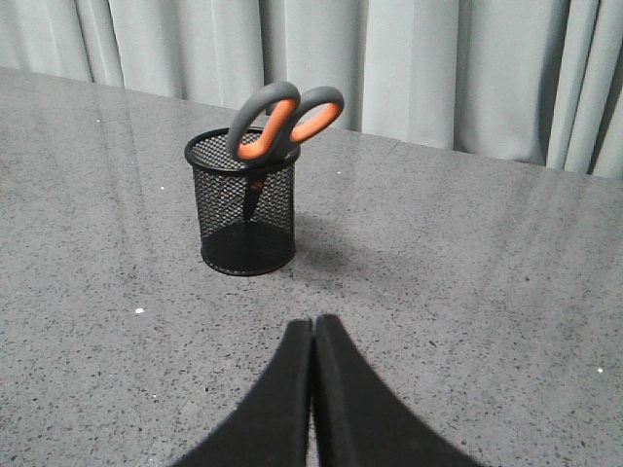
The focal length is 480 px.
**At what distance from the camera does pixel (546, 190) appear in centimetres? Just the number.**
54.3

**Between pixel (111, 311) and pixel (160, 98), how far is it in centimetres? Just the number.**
52.3

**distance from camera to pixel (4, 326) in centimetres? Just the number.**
33.3

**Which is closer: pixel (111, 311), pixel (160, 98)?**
pixel (111, 311)

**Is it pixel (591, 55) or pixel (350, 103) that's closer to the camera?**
pixel (591, 55)

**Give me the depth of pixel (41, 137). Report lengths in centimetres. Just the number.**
62.8

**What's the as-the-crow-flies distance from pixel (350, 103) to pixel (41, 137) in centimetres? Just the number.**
41.9

